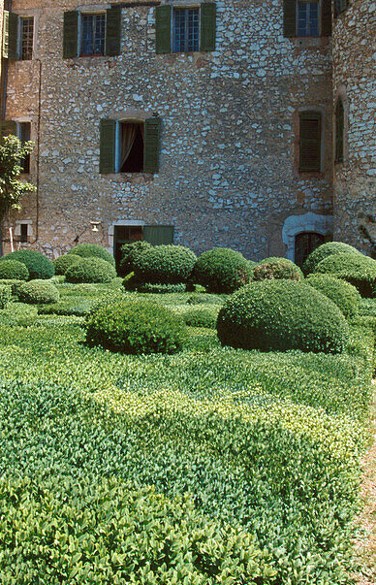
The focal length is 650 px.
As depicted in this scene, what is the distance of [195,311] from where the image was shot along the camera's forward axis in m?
10.2

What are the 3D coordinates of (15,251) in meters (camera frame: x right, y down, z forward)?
(-4.63, -1.10, 17.17)

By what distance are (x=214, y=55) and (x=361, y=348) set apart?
13141 millimetres

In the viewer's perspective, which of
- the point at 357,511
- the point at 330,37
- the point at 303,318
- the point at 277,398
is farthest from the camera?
the point at 330,37

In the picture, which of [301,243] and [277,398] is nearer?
[277,398]

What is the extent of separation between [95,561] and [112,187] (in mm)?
16761

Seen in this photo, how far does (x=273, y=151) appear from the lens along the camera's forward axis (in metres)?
17.7

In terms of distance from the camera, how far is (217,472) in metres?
3.30

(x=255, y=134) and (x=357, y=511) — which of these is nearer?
(x=357, y=511)

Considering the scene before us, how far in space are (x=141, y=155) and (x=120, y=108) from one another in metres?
1.58

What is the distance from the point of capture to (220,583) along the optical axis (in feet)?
7.12

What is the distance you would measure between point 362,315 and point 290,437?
5.43 meters

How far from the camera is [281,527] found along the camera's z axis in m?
2.74

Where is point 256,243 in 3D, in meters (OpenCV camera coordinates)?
(1.86, -1.35, 17.72)

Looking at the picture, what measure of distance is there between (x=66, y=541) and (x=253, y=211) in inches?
621

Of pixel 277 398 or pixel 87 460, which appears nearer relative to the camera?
pixel 87 460

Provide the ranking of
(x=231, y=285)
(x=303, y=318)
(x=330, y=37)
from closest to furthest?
1. (x=303, y=318)
2. (x=231, y=285)
3. (x=330, y=37)

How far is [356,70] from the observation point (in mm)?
15332

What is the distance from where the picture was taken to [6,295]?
1128 cm

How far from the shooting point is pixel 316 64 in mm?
17406

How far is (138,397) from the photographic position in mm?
4737

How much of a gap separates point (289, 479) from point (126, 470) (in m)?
0.81

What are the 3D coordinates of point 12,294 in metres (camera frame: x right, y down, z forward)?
(-3.48, 0.02, 12.77)
